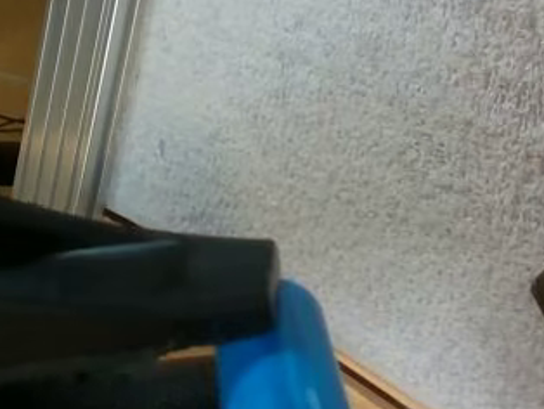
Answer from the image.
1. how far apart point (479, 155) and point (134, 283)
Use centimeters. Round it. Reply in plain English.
The distance separating point (479, 155) and point (134, 283) is roughly 27 cm.
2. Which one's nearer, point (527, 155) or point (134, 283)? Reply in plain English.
When point (527, 155) and point (134, 283) are compared by distance to the camera, the closer is point (134, 283).
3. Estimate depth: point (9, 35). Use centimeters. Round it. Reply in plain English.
Point (9, 35) is at a depth of 211 cm.
